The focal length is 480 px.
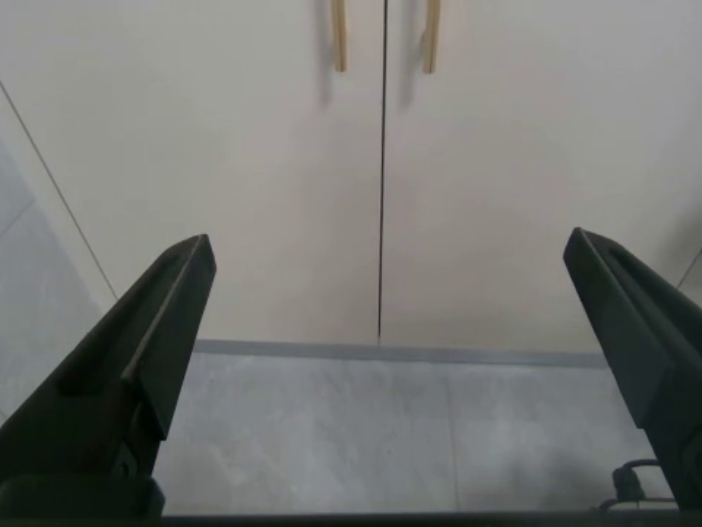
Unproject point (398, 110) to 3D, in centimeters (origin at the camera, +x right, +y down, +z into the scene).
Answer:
(4.6, -14.9, 46.1)

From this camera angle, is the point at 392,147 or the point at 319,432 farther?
the point at 319,432

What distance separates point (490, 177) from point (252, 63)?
0.878ft

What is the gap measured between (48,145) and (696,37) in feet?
2.065

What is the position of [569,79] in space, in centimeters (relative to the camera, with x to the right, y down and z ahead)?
(20.1, -16.9, 43.4)

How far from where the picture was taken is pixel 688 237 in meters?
0.557

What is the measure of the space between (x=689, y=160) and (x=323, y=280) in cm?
43.4

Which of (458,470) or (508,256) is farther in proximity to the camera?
(458,470)

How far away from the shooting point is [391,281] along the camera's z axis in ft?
2.058

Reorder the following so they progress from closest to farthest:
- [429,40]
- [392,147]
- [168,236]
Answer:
1. [429,40]
2. [392,147]
3. [168,236]

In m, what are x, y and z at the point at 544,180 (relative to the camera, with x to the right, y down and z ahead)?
(0.209, -0.090, 0.511)

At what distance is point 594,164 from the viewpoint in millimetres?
495

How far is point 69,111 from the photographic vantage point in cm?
47.3

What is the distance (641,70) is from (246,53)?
35.8 centimetres

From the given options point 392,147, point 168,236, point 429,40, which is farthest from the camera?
point 168,236

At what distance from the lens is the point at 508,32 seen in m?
0.408

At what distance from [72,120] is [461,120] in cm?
39.0

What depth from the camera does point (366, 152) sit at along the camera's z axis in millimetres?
494

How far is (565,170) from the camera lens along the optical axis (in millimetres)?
500

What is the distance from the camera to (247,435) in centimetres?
73.3

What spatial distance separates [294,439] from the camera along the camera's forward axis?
0.730 meters

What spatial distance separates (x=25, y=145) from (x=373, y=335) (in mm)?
489

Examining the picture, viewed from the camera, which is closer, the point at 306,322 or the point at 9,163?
the point at 9,163
